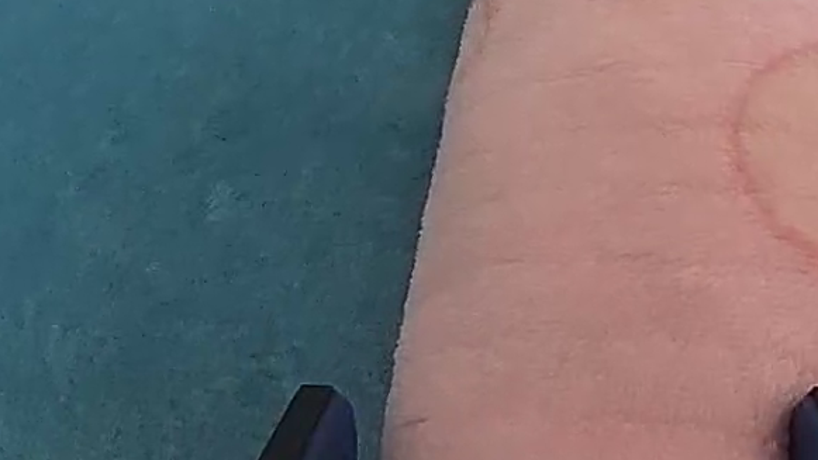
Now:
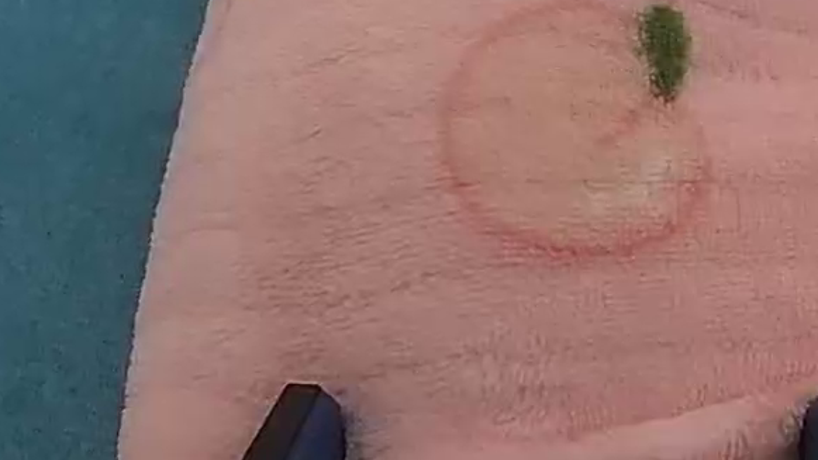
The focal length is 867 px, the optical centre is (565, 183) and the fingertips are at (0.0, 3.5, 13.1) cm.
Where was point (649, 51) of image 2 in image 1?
out of view
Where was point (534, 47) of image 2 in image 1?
[801, 81]
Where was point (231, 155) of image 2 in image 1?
[505, 166]
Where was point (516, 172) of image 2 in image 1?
[798, 190]
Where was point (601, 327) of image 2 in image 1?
out of view
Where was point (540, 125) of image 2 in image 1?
[815, 150]
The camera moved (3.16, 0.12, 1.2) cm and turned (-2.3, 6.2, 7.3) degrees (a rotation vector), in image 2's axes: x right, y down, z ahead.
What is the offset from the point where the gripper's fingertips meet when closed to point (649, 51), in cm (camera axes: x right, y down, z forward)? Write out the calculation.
Match in image 1: out of view, so can't triangulate
Depth by eye: about 14.3 cm
Right of the camera = (x - centre x) * depth / focal length = (649 - 565) * 14.3 / 867 = 1.4 cm
Down from the camera = (y - centre y) * depth / focal length = (51 - 183) * 14.3 / 867 = -2.2 cm
From the fingertips = (right, down, depth) - fingertips = (1.4, -2.2, 14.3) - (0.0, 3.5, 13.1) = (1.4, -5.7, 1.2) cm
Would closing now pinch that exact spot? no
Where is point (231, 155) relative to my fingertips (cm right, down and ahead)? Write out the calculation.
Match in image 1: (505, 166)
Lens distortion: too large to triangulate
Depth by eye: about 13.0 cm
Right of the camera: about -5.3 cm
Down from the camera: about -0.4 cm
From the fingertips = (right, down, depth) - fingertips = (-5.3, -0.4, 13.0) - (0.0, 3.5, 13.1) = (-5.3, -3.9, -0.1) cm
Would closing now pinch that exact spot? no
